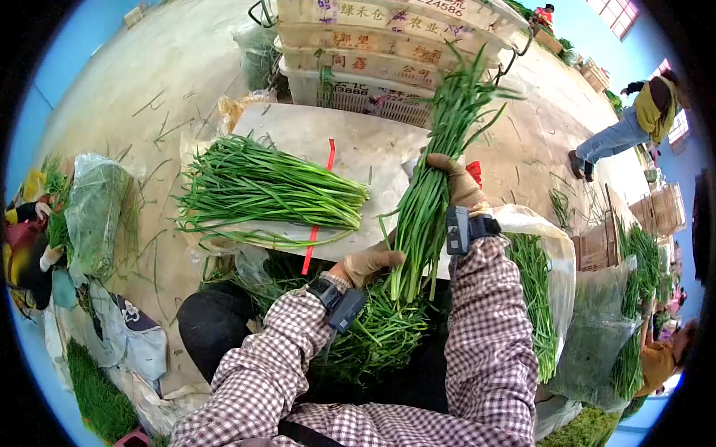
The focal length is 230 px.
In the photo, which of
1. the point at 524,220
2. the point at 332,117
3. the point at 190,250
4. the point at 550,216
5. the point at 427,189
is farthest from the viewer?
the point at 550,216

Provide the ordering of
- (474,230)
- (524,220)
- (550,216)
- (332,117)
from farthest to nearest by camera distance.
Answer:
(550,216)
(332,117)
(524,220)
(474,230)

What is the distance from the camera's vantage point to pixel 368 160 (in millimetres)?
574

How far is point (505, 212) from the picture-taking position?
1.702 feet

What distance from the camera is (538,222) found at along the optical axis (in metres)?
0.506

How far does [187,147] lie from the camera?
2.019ft

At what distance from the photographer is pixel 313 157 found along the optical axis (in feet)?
1.843

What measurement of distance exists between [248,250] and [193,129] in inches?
32.76

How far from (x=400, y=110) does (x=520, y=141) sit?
99.4 cm

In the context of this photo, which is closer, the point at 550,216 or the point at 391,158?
the point at 391,158

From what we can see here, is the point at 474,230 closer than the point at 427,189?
Yes

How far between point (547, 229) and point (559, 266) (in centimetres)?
17.4

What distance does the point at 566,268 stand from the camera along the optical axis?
0.507 metres

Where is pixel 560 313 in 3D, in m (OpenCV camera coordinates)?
(0.683, 0.297, 0.512)

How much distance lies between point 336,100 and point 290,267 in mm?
580

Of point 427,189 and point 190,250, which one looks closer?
point 427,189

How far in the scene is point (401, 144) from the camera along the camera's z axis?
60.5cm

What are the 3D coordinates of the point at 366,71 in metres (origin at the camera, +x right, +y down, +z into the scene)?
(0.026, -0.466, 0.604)

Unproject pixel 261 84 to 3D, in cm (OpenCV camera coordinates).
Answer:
(-44.9, -65.0, 87.7)

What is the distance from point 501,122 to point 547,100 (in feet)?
3.640

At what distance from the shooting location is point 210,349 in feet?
1.003

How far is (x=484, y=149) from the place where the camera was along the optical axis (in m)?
1.055

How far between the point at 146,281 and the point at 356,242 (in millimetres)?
978
